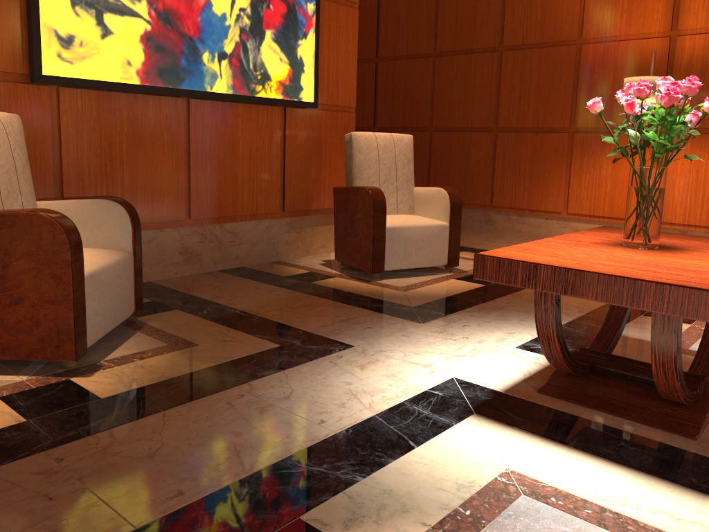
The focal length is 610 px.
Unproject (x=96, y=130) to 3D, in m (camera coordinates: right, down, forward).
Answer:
(-1.42, -0.61, 3.39)

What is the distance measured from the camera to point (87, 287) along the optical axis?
2358 millimetres

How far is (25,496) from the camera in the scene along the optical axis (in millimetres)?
1489

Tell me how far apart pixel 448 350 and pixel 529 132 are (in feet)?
13.0

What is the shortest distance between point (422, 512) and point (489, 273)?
0.77 metres

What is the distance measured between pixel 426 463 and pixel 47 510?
0.95 m

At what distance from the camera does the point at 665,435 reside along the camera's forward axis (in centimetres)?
192

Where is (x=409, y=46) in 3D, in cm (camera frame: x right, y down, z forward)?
(62, -218, 689)

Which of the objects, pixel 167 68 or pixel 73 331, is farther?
pixel 167 68

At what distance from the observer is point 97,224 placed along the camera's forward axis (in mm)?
2807

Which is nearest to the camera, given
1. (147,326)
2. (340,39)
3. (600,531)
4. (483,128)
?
(600,531)

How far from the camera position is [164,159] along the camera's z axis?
372 cm

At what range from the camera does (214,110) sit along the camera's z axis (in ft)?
12.9

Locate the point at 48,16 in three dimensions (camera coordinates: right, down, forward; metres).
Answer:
(-1.53, -1.12, 3.07)

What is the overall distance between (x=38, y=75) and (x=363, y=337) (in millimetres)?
2072

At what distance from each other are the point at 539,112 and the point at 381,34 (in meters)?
2.21

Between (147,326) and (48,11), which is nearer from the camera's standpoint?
(147,326)

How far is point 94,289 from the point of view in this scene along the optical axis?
2.41 meters

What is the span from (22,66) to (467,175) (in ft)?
14.8

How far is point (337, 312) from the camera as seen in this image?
321 cm

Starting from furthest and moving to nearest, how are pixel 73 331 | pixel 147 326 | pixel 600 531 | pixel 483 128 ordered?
pixel 483 128 > pixel 147 326 > pixel 73 331 > pixel 600 531

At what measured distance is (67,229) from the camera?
221cm

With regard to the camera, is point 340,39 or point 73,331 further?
point 340,39
